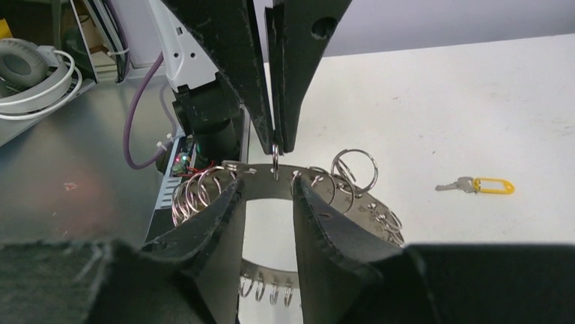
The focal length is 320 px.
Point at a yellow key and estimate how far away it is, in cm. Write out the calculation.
Pixel: (479, 181)
Endpoints: (473, 184), (513, 187)
Apparent size = √((513 − 473)² + (187 − 184)²) = 40 px
True size ≈ 5.2 cm
Depth = focal length × true size ÷ apparent size = 320 × 5.2 ÷ 40 = 41.6 cm
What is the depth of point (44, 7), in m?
0.659
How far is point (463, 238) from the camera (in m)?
0.367
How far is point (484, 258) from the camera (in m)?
0.032
